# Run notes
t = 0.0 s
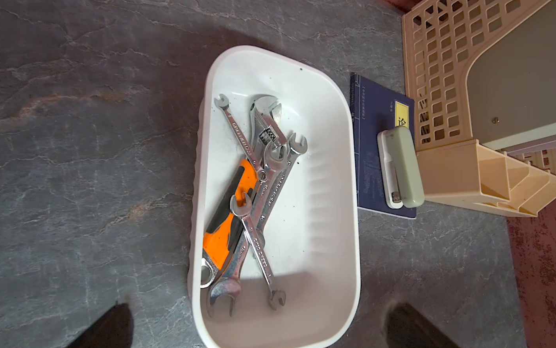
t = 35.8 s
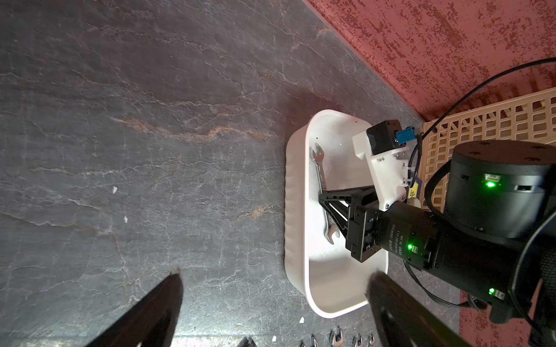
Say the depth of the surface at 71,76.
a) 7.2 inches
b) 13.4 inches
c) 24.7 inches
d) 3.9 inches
a
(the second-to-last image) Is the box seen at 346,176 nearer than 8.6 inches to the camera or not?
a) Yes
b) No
b
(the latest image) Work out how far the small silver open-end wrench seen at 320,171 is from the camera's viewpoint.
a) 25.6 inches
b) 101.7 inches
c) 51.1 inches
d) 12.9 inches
d
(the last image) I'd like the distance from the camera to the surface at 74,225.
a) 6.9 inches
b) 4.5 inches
a
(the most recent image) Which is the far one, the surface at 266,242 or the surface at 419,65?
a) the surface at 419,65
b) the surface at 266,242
a
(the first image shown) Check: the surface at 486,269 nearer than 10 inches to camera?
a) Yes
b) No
b
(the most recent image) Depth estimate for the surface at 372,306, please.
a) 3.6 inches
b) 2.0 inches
a
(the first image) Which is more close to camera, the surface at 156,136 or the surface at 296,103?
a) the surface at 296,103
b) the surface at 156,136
b
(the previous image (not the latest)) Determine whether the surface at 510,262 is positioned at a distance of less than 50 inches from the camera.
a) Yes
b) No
a
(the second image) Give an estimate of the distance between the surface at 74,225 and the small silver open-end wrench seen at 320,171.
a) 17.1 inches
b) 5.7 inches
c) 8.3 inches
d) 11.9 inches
d
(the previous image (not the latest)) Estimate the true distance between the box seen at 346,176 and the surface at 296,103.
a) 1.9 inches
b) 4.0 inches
b
